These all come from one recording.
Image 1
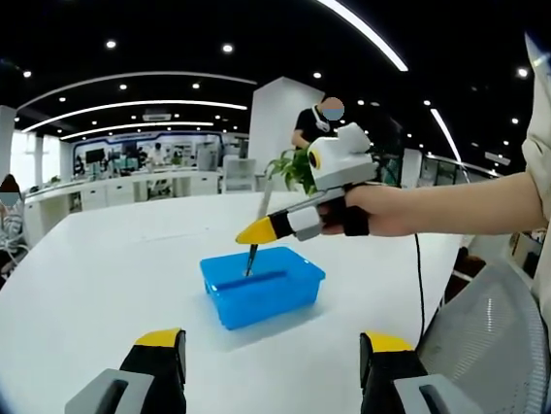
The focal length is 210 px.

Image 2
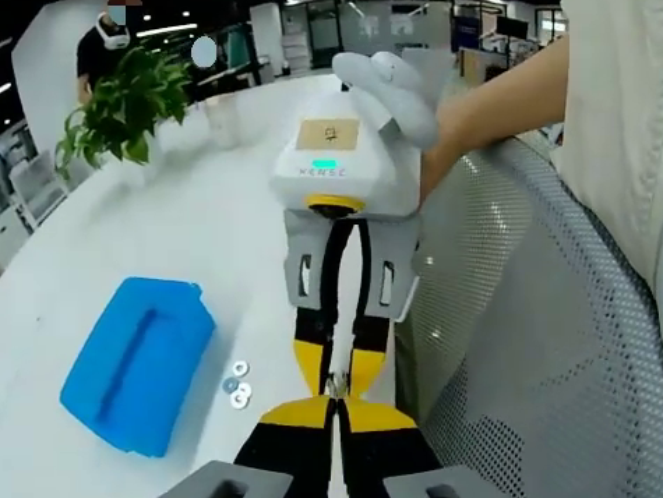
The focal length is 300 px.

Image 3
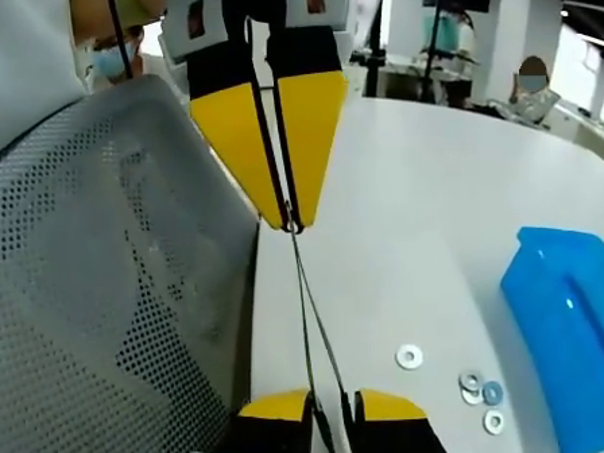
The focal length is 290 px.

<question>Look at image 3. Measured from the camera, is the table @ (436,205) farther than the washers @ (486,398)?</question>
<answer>yes</answer>
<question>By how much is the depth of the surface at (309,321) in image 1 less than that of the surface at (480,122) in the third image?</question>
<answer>31.3 centimeters</answer>
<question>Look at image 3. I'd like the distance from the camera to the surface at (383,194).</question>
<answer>28.0 centimeters</answer>
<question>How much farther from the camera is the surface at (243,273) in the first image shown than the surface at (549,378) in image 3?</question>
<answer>23.2 centimeters</answer>
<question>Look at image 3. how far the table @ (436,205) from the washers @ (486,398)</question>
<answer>19.6 centimeters</answer>
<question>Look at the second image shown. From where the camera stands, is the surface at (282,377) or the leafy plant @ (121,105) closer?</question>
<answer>the surface at (282,377)</answer>
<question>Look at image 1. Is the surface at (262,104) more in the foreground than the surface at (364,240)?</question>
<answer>no</answer>
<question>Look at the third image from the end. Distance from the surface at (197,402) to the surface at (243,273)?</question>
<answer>23.4 centimeters</answer>
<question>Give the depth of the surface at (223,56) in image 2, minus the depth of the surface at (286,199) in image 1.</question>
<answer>26.0 centimeters</answer>
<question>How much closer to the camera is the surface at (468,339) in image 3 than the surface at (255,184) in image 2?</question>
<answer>34.7 centimeters</answer>
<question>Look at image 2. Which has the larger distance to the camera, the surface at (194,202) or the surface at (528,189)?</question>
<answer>the surface at (194,202)</answer>
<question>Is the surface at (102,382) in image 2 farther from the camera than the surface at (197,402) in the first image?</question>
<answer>yes</answer>
